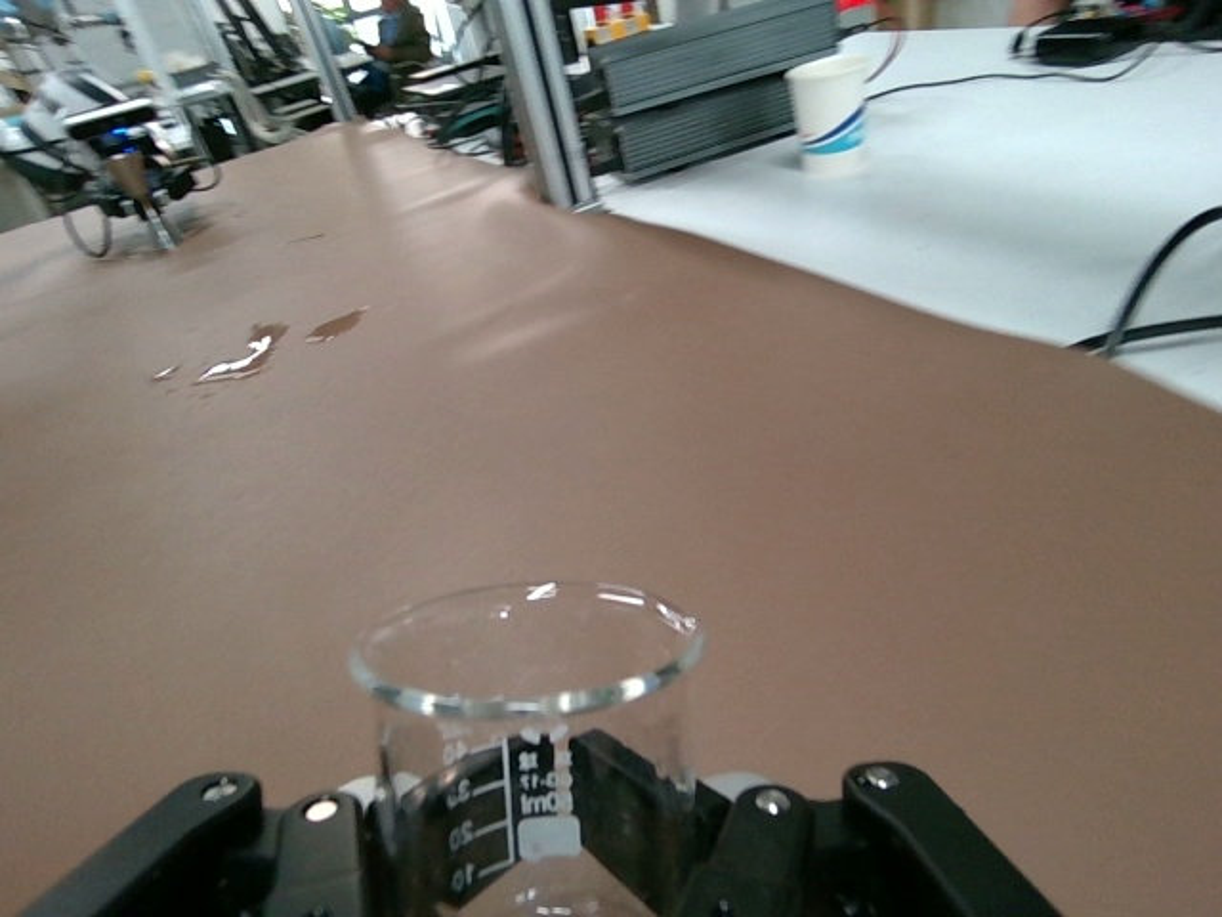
- the cup at [829, 85] longest visible dimension: 9.7 cm
- width of the cup at [829, 85]: 5.8 cm
